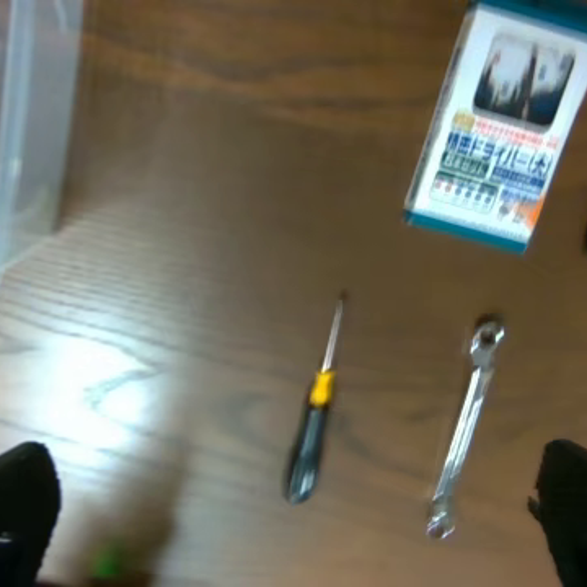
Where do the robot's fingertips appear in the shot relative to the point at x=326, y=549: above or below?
above
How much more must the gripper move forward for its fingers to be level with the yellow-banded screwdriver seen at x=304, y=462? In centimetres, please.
20.8 centimetres
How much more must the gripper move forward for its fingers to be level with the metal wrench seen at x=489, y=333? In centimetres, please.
24.0 centimetres
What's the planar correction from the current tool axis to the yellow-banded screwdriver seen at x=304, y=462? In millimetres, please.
right 10 millimetres; down 184 millimetres
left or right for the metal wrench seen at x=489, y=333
right
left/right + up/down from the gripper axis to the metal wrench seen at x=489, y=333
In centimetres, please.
right 13.5 centimetres; down 10.2 centimetres
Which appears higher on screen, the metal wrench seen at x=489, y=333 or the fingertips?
the metal wrench seen at x=489, y=333
